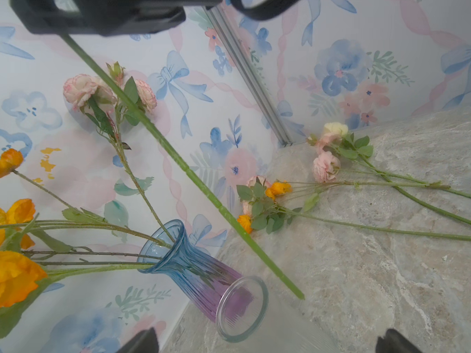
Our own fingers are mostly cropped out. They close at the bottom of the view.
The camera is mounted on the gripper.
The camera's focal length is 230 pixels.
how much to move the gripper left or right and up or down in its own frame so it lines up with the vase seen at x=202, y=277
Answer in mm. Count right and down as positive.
-118, 218
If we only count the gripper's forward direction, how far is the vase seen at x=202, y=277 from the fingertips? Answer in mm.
279
